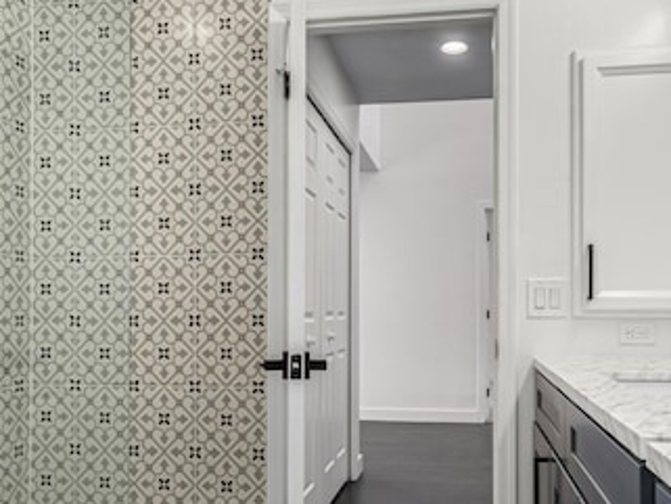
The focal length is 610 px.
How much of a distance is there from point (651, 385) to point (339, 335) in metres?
2.20

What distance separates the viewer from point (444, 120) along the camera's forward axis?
20.3 feet

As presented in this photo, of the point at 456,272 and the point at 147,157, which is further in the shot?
the point at 456,272

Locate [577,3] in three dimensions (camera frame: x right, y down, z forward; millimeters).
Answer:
(841, -845, 2132)

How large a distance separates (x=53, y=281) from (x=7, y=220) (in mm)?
190

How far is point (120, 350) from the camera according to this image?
5.75ft

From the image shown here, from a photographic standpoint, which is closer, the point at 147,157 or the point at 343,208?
the point at 147,157

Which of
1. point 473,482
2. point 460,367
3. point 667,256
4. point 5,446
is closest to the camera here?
point 5,446

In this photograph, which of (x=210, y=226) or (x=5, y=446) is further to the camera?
(x=210, y=226)

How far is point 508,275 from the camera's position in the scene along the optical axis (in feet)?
6.83

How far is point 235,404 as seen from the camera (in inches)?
85.5

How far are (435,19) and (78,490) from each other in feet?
6.20

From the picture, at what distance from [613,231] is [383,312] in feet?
13.8

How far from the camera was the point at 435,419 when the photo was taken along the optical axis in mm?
5842

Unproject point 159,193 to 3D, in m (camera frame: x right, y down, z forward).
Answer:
(-0.62, -0.20, 2.28)

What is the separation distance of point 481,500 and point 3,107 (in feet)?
9.89

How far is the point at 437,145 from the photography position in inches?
244

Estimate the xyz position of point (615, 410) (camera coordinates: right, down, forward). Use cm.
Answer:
(47, 27, 96)

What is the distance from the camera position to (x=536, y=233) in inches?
81.9

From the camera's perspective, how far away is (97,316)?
5.53ft

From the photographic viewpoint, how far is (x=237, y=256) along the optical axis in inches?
87.4

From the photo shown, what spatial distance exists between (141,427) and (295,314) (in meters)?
1.01

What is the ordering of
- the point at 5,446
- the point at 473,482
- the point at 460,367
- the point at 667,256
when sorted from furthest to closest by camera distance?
the point at 460,367, the point at 473,482, the point at 667,256, the point at 5,446
